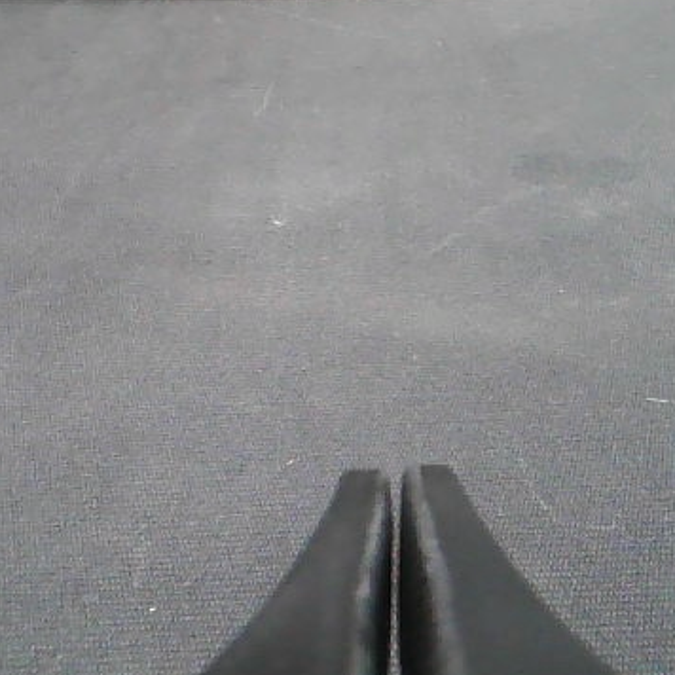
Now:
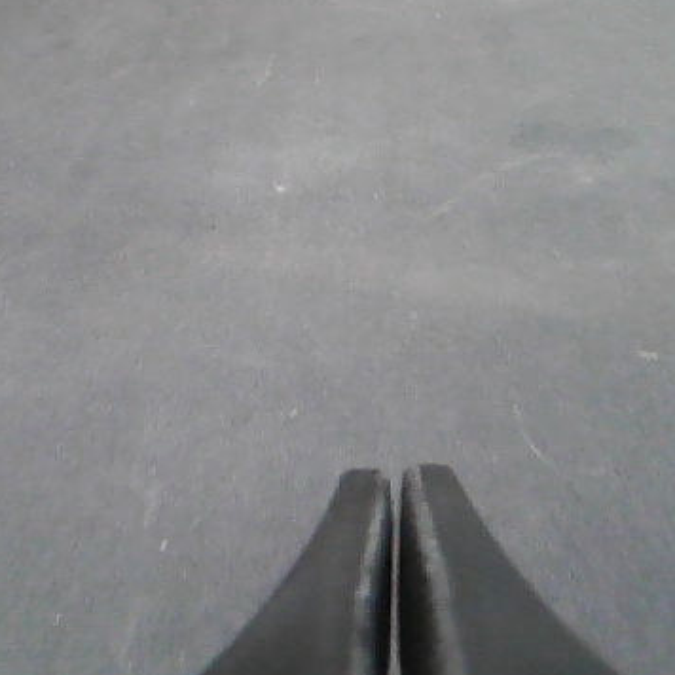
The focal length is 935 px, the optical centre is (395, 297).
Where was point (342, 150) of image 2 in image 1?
[341, 183]
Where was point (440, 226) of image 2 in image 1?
[442, 263]
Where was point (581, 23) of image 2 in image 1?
[583, 51]
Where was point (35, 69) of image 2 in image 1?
[30, 98]
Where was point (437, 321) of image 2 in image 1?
[439, 364]
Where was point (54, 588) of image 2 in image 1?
[37, 657]
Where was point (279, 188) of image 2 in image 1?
[277, 222]
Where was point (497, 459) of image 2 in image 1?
[503, 514]
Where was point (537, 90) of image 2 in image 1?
[540, 119]
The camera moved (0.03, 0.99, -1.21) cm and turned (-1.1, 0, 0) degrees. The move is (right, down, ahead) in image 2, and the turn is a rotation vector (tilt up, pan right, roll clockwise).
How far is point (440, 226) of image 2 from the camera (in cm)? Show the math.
Same point in image 1: (442, 263)
Lens distortion: small
Without the rotation = (442, 263) rotated by (1.1, 0, 0) degrees = (442, 245)
Parallax in y = 245 − 226 = 19 px
Pixels from centre = 245 − 297 = -52 px
Depth = (focal length × move down − pixels from centre × move ahead) ÷ parallax = (935 × 0.99 − (-52) × (-1.21)) ÷ 19 = (925.65 − 62.92) ÷ 19 = 862.73 ÷ 19 = 45.4 cm
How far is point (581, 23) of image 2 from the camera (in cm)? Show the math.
Same point in image 1: (583, 51)
Lens distortion: small
Without the rotation = (583, 51) rotated by (1.1, 0, 0) degrees = (584, 32)
Parallax in y = 32 − 23 = 9 px, too small to triangulate
Depth ≈ 71.3 cm
